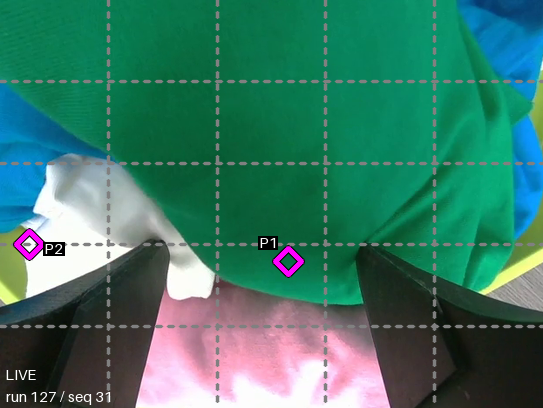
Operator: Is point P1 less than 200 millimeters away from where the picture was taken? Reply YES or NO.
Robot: YES
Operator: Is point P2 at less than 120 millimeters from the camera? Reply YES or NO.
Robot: NO
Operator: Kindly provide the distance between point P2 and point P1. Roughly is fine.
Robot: About 119 millimeters
